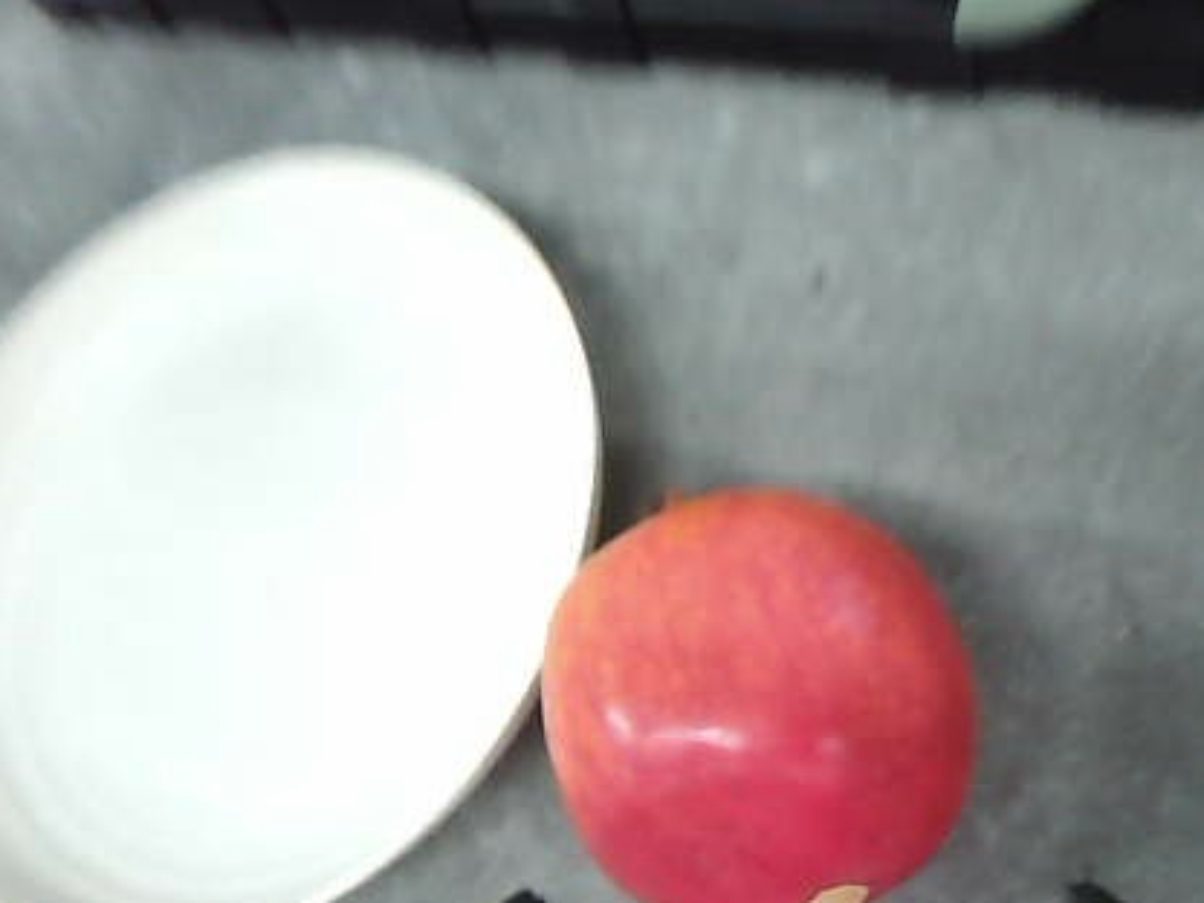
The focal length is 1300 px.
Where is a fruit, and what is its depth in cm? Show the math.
Position in the image: (759, 687)
Opposite edges: (644, 521), (870, 898)
Apparent size = √((870 - 644)² + (898 - 521)²) = 440 px
Physical size ≈ 7.4 cm
Distance = focal length × physical size / apparent size = 1300 × 7.4 / 440 = 21.9 cm
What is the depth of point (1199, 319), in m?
0.273
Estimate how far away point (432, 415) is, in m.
0.326
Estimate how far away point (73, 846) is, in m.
0.310
